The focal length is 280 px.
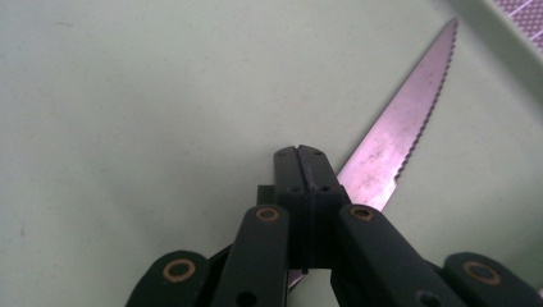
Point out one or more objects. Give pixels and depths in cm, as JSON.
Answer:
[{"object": "serrated blade", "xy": [404, 134], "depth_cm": 11.1}]

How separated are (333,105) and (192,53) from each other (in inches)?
2.51

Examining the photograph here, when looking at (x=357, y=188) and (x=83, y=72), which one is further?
(x=83, y=72)

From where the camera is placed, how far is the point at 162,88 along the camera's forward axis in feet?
0.387

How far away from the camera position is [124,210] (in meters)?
0.115

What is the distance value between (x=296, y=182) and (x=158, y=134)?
6.6cm

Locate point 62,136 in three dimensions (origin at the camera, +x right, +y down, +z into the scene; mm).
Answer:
(-89, -8, 118)

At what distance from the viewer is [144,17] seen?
12.1cm

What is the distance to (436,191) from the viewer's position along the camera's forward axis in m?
0.108

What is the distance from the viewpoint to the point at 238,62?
0.384 feet

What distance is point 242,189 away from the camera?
0.369ft

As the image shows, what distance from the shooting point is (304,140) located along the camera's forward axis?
0.371 ft

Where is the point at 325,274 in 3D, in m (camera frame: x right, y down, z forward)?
(0.018, 0.039, 0.089)

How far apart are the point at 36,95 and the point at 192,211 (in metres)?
0.086

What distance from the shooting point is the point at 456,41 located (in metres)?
0.112

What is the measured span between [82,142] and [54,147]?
1.3cm
